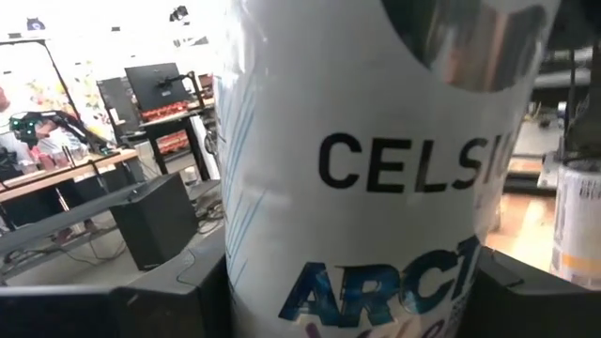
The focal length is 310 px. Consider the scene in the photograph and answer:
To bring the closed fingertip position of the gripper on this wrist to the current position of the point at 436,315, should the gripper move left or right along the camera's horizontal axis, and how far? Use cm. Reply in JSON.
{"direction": "right", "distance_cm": 1.7}

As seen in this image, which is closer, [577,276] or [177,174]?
[577,276]

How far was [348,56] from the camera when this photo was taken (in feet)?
0.15

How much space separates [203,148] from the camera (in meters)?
3.42

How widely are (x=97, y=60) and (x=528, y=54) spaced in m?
5.17

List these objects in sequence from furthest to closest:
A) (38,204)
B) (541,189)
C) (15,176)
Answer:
1. (38,204)
2. (15,176)
3. (541,189)

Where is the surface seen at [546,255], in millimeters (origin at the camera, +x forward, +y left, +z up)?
(427, -345, -119)

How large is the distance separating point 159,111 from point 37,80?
1.50 metres

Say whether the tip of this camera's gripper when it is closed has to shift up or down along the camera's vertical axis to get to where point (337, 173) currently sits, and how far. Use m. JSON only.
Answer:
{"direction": "up", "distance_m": 0.019}

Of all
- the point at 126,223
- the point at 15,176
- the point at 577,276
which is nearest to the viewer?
the point at 577,276

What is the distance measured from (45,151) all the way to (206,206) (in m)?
1.37

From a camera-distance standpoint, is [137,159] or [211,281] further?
[137,159]

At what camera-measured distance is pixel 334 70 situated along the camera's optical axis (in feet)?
0.15

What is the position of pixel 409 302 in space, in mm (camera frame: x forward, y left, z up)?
(59, -21, -25)

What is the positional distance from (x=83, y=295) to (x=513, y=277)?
74 millimetres

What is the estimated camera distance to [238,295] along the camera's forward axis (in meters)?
0.07

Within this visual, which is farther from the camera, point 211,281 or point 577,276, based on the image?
point 577,276

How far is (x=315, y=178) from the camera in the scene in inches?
2.06

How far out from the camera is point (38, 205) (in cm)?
251.2

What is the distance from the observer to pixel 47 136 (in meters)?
2.34

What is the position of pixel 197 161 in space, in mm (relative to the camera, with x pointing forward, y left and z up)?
(3478, 1206, 113)

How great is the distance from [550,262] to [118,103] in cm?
499.0

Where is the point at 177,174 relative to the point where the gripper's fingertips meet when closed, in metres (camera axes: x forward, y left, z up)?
(2.429, 1.065, -0.001)

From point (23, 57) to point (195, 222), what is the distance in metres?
2.54

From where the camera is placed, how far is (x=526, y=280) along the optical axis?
0.06m

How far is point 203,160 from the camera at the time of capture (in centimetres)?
346.8

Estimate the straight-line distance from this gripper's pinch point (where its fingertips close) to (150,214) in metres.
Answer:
2.29
